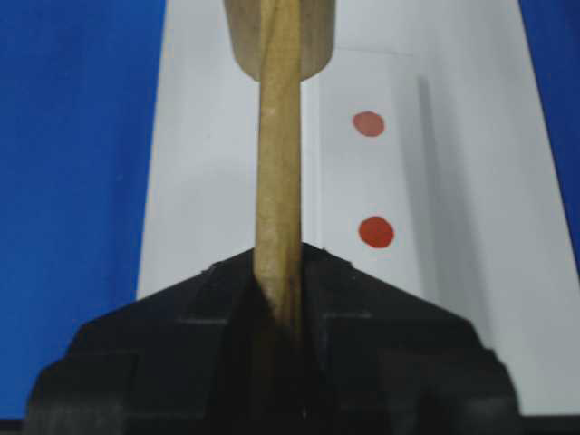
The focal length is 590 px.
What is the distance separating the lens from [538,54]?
1.184 feet

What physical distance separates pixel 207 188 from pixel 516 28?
0.723 feet

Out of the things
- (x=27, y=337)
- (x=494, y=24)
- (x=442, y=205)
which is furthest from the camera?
(x=494, y=24)

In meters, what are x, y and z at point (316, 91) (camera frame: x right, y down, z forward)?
(0.016, -0.071, 0.311)

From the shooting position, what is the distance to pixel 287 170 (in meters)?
0.131

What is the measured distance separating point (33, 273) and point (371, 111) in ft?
0.602

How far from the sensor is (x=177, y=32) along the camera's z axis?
33.5 centimetres

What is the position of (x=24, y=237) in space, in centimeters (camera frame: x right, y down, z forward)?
(-12.5, 0.6, 28.1)

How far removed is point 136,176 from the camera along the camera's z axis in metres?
0.300

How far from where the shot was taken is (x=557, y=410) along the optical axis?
0.270 metres

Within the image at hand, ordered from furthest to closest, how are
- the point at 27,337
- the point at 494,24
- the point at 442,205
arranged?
1. the point at 494,24
2. the point at 442,205
3. the point at 27,337

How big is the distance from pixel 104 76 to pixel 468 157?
0.203 meters

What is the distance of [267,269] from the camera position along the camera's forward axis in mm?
126

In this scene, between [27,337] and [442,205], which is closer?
[27,337]

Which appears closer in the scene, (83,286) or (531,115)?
(83,286)

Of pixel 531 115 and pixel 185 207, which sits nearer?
pixel 185 207

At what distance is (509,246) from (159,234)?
17.6 cm

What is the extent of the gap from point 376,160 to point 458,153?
0.187 feet

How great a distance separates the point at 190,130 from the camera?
0.309 meters

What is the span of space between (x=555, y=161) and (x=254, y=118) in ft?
0.558

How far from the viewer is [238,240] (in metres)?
0.287

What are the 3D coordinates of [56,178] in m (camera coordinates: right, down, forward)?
(-0.115, -0.024, 0.295)

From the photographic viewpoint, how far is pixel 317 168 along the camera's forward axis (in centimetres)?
29.2
